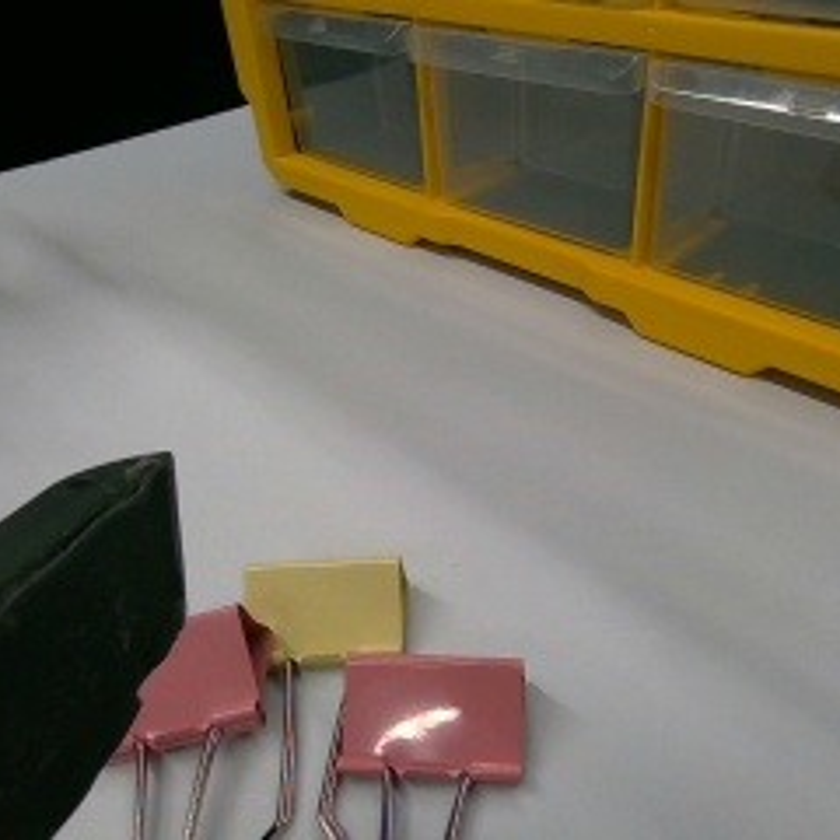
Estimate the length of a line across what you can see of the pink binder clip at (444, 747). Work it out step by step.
Actual size: about 4.3 cm
Endpoints: (334, 747), (523, 747)
Size in pixels = 523 - 334 = 189 px
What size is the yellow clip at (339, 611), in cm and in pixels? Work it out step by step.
Actual size: about 3.8 cm
Endpoints: (257, 617), (404, 608)
Size in pixels = sqrt((404 - 257)^2 + (617 - 608)^2) = 147 px
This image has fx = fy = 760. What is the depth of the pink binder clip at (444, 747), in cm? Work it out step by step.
Depth = focal length * actual size / size in pixels = 760 * 4.3 / 189 = 17.3 cm
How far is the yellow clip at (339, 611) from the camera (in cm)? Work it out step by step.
Depth = focal length * actual size / size in pixels = 760 * 3.8 / 147 = 19.6 cm
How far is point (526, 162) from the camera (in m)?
0.332
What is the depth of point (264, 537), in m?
0.235
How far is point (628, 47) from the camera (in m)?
0.267
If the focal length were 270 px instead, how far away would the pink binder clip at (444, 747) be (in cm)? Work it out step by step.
Depth = focal length * actual size / size in pixels = 270 * 4.3 / 189 = 6.1 cm
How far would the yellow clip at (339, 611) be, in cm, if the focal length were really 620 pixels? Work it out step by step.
Depth = focal length * actual size / size in pixels = 620 * 3.8 / 147 = 16.0 cm
